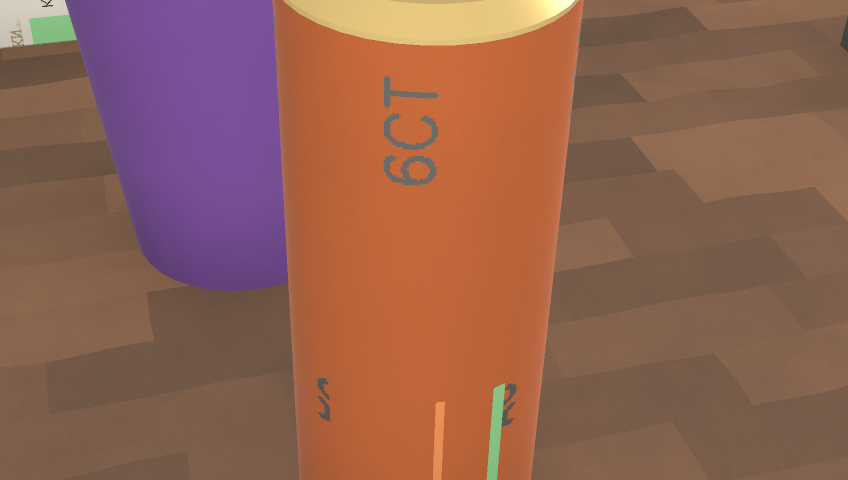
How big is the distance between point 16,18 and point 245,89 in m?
0.188

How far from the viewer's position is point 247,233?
32.7 cm

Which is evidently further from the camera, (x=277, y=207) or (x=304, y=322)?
(x=277, y=207)

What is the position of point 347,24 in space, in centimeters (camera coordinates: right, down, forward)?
(-1.2, -3.3, 18.8)

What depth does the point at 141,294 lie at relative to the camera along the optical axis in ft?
1.112

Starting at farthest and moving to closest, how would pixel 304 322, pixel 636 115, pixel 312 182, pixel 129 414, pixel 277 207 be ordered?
1. pixel 636 115
2. pixel 277 207
3. pixel 129 414
4. pixel 304 322
5. pixel 312 182

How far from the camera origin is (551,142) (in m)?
0.210

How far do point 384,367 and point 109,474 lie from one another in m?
0.094

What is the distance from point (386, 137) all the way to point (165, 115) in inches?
4.69

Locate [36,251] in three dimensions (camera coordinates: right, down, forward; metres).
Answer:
(-0.112, 0.003, 0.353)

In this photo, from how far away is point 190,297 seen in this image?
338 mm

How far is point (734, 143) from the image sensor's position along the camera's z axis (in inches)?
16.11

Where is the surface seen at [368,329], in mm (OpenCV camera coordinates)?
(-10, 16, 223)

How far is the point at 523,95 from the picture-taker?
0.648 feet

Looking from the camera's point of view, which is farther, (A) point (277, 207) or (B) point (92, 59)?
(A) point (277, 207)

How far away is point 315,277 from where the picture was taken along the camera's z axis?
0.737ft

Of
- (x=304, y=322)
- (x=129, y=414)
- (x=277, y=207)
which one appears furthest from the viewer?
(x=277, y=207)

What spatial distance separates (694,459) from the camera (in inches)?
11.58

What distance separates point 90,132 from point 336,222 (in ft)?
0.715

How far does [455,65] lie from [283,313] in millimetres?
159

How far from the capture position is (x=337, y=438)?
245 mm

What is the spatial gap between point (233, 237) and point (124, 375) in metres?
0.046
